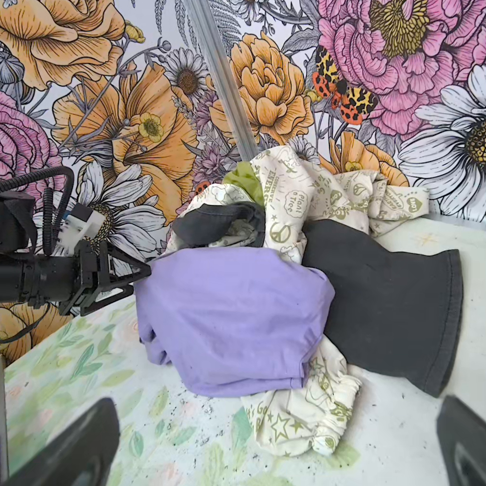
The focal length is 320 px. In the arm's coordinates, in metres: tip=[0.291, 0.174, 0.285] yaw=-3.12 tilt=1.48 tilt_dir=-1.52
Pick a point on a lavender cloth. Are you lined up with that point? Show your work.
Lavender cloth: at (233, 308)
Spot straight below the gripper: below the image
Offset right in the image ≈ -0.115 m
Offset up in the image ≈ 0.254 m
Image right, in the arm's axes = (cos(yaw), sin(yaw)) = (cos(-3.12), sin(-3.12)) = (-1.000, -0.022)
Image up, in the arm's axes = (-sin(yaw), cos(yaw)) = (0.022, -1.000)
Move = offset right × image right + offset up × image up = -0.115 × (-1.000, -0.022) + 0.254 × (0.022, -1.000) = (0.121, -0.251) m
New position = tip + move = (0.291, 0.174) + (0.121, -0.251) = (0.412, -0.077) m
Length of the move = √(0.121² + (-0.251)²) = 0.279 m
Lined up (within 0.02 m)? 0.279 ≥ 0.02, so no
